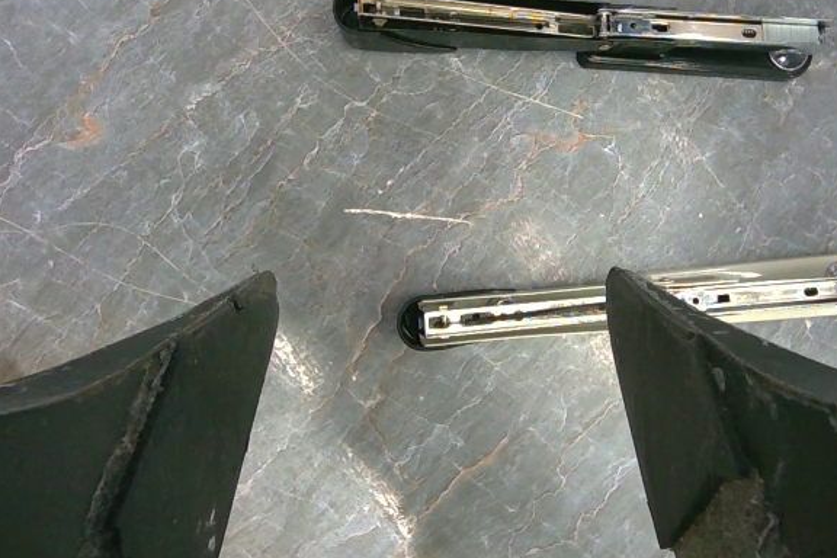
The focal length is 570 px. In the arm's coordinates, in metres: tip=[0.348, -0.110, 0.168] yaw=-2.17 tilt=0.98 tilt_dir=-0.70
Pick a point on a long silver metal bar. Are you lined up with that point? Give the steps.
Long silver metal bar: at (814, 286)
Spot straight below the gripper: (398, 279)
Offset right in the image ≈ 0.233 m
Offset up in the image ≈ -0.006 m
Image right, in the arm's axes = (cos(yaw), sin(yaw)) = (cos(-2.17), sin(-2.17)) = (-0.564, -0.826)
Image up, in the arm's axes = (-sin(yaw), cos(yaw)) = (0.826, -0.564)
Move = offset right × image right + offset up × image up = 0.233 × (-0.564, -0.826) + (-0.006) × (0.826, -0.564) = (-0.136, -0.189) m
New position = tip + move = (0.348, -0.110) + (-0.136, -0.189) = (0.212, -0.299) m
Length of the move = √((-0.136)² + (-0.189)²) = 0.233 m
Lined up (within 0.02 m)? 0.233 ≥ 0.02, so no
